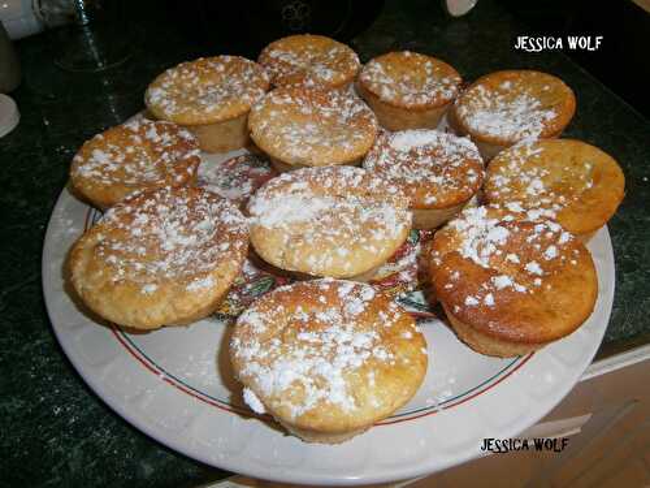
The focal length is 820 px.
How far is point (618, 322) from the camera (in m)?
0.356
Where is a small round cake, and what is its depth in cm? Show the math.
Position in the image: (326, 358)
Opposite edges: (230, 353), (425, 363)
Size in pixels = √((425 - 230)² + (363 - 353)²) = 195 px
True size ≈ 7.2 cm
Depth = focal length · true size / size in pixels = 820 · 7.2 / 195 = 30.3 cm
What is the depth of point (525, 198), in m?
0.363
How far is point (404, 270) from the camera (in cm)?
36.6
